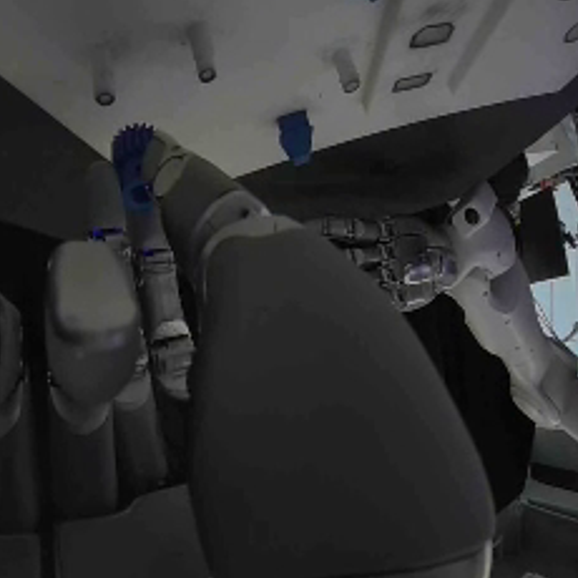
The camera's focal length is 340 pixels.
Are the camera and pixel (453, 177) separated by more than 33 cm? Yes.
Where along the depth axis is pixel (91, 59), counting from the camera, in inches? 4.1 in.
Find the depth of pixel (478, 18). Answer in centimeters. 14.2 cm.
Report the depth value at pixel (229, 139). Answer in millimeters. 203 mm.
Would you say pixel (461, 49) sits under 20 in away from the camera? Yes.
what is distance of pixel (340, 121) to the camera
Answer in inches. 8.8 in.
